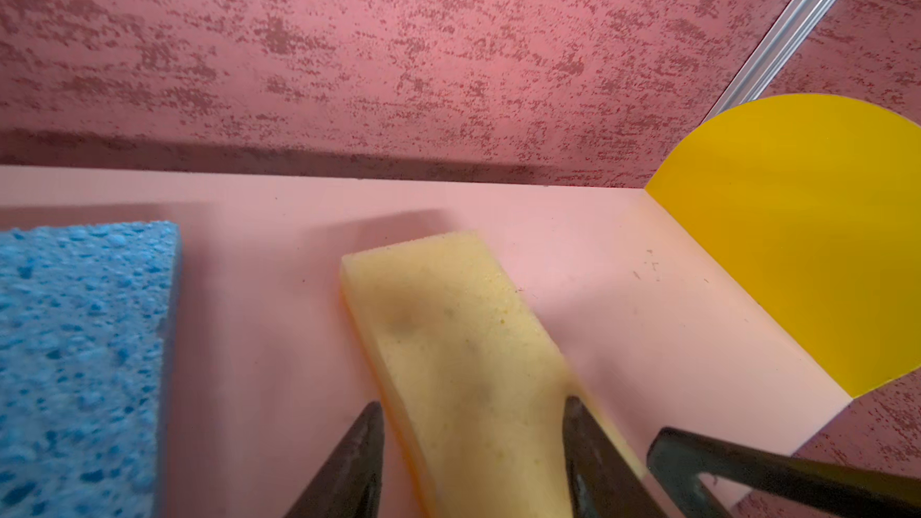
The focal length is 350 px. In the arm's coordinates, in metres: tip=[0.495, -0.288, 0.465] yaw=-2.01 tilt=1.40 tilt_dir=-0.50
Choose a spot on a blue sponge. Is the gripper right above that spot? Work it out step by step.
Blue sponge: at (74, 291)
Spot straight below the gripper: (449, 453)
Offset right in the picture: about -0.117 m
Offset up in the picture: about 0.029 m
Picture right, in the arm's axes = (cos(yaw), sin(yaw)) = (cos(-2.01), sin(-2.01)) = (-0.425, -0.905)
Picture up, in the arm's axes = (-sin(yaw), cos(yaw)) = (0.905, -0.425)
Move = offset right * picture right + offset up * picture up = -0.117 * (-0.425, -0.905) + 0.029 * (0.905, -0.425) = (0.076, 0.094) m
Target = tip + move = (0.495, -0.288) + (0.076, 0.094) = (0.571, -0.194) m
Length of the move = sqrt(0.076^2 + 0.094^2) = 0.121 m
Lined up (within 0.02 m)? 0.121 >= 0.02, so no
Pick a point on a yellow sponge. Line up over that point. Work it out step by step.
Yellow sponge: at (475, 376)
Spot straight below the gripper: (449, 453)
Offset right in the picture: about 0.009 m
Offset up in the picture: about 0.023 m
Picture right, in the arm's axes = (cos(yaw), sin(yaw)) = (cos(-2.01), sin(-2.01)) = (-0.425, -0.905)
Picture up, in the arm's axes = (-sin(yaw), cos(yaw)) = (0.905, -0.425)
Move = offset right * picture right + offset up * picture up = 0.009 * (-0.425, -0.905) + 0.023 * (0.905, -0.425) = (0.017, -0.018) m
Target = tip + move = (0.495, -0.288) + (0.017, -0.018) = (0.512, -0.306) m
Length of the move = sqrt(0.017^2 + (-0.018)^2) = 0.025 m
Lined up before moving (within 0.02 m)? 0.025 >= 0.02, so no
